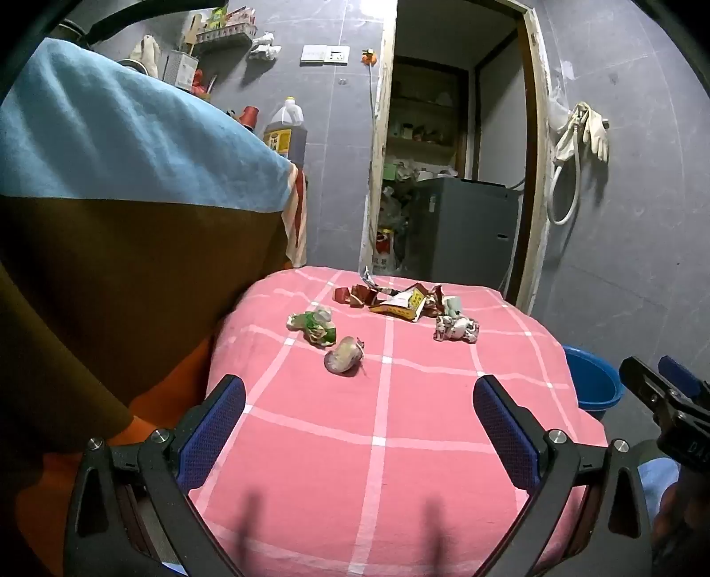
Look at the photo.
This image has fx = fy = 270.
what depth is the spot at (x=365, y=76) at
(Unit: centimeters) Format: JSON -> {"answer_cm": 72.8}
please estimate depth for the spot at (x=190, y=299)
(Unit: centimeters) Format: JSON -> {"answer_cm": 24.8}
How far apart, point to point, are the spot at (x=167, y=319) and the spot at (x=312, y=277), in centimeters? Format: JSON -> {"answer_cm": 29.1}
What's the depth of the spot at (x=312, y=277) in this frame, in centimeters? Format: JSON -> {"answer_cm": 47.7}
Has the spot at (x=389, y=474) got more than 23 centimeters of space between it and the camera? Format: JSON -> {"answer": false}
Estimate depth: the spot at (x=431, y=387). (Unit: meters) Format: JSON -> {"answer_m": 0.243}
